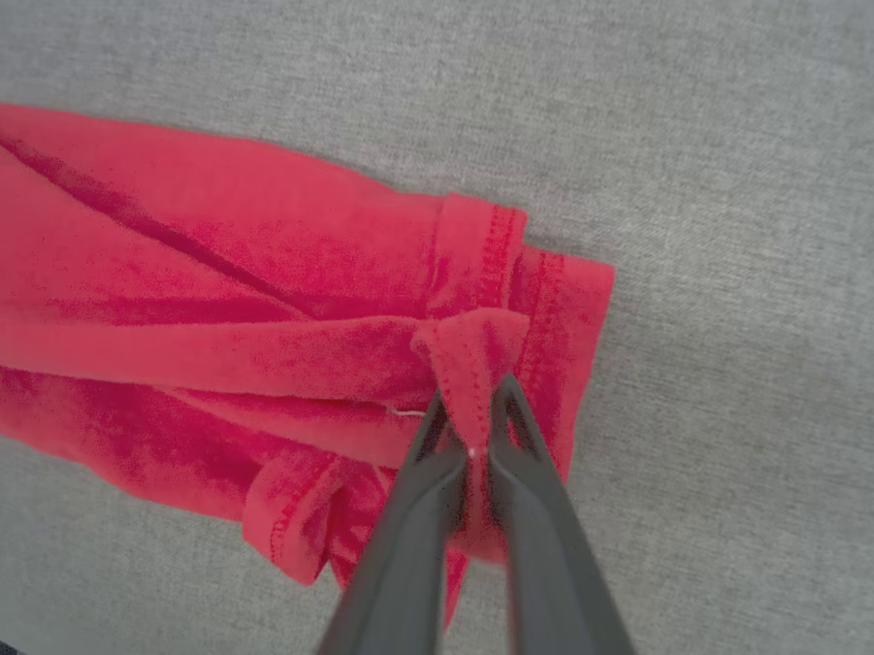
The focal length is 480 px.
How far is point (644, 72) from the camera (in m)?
0.132
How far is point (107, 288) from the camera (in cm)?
12.8
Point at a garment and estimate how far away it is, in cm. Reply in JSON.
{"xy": [138, 307], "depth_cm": 12.9}
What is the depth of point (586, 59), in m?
0.134
